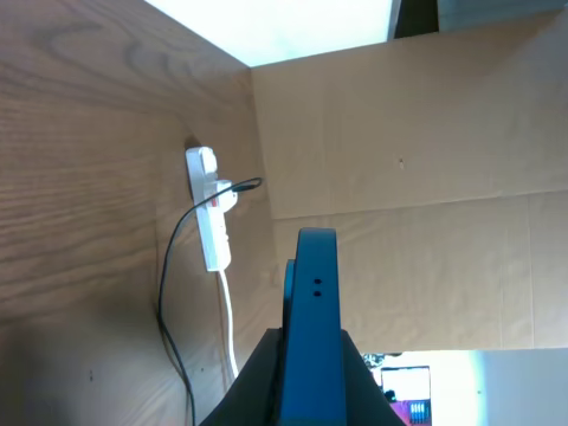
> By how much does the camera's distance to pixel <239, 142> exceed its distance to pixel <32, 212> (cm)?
54.0 centimeters
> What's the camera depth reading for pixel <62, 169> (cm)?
38.3 centimeters
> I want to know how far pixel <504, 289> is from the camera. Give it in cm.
91.8 centimeters
